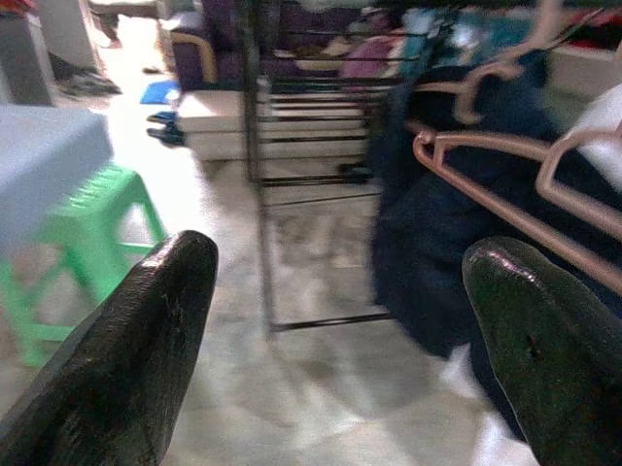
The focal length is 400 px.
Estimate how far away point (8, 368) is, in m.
0.930
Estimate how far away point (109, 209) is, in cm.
83.5
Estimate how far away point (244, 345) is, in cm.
102.1
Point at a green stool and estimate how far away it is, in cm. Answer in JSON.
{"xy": [74, 222], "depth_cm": 79.2}
